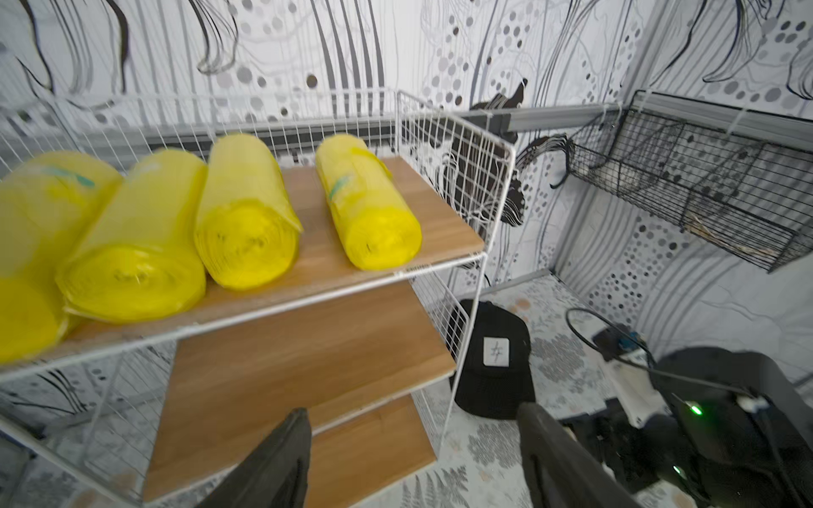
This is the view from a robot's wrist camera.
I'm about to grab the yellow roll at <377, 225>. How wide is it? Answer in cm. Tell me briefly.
About 4.4 cm across.
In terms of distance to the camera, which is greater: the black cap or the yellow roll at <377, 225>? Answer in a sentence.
The black cap lies farther out.
